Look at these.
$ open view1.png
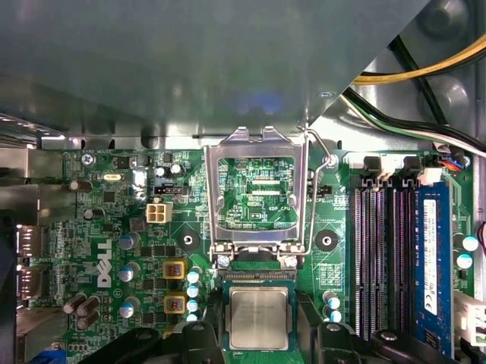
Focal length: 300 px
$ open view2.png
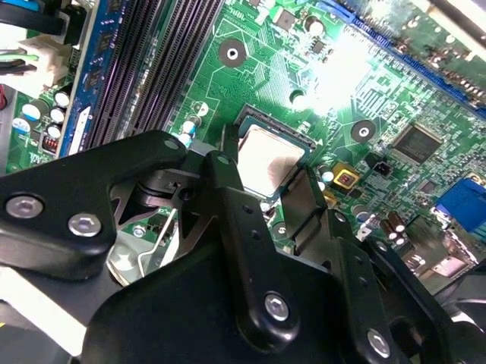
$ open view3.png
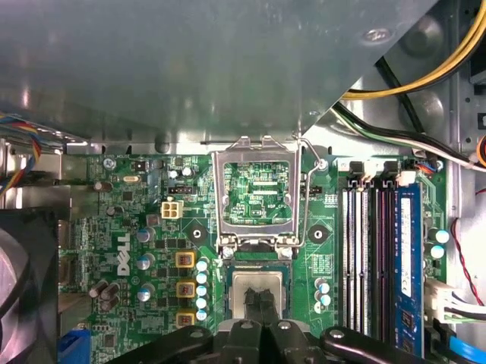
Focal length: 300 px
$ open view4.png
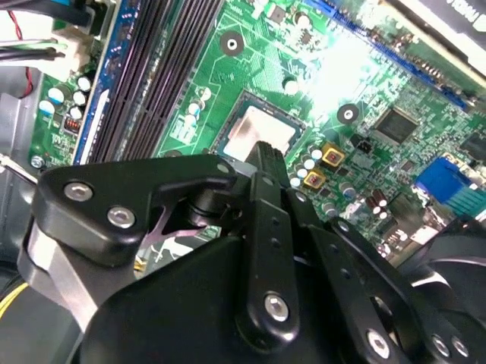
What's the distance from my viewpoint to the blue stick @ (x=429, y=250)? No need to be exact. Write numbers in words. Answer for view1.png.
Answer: One hundred forty-two millimetres.
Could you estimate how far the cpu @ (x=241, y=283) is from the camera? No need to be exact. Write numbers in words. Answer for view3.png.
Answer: One hundred eighty millimetres.
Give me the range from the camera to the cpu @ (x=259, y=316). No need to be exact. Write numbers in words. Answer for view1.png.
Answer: One hundred fifty-two millimetres.
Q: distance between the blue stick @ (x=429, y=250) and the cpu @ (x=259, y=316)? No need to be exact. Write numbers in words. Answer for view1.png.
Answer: Eighty-nine millimetres.
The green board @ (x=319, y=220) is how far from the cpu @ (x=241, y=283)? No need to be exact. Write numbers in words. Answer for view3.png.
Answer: Sixty-one millimetres.
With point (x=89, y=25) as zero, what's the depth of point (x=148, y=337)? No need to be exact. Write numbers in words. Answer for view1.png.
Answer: Forty-one millimetres.
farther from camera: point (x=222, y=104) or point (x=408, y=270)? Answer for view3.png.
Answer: Point (x=408, y=270).
